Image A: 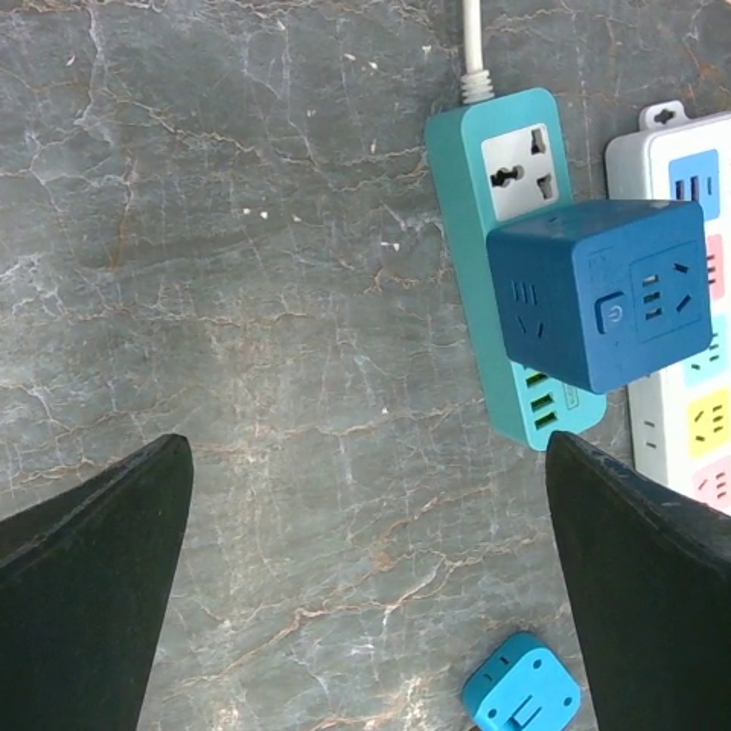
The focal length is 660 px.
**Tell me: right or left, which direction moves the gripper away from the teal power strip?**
Left

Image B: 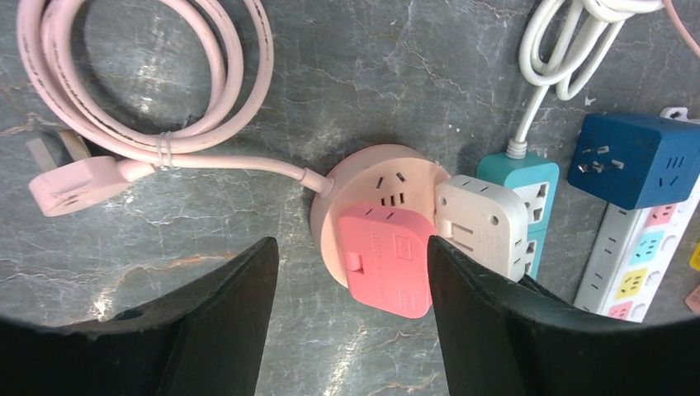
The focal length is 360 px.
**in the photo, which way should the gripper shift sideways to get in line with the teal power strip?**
Right

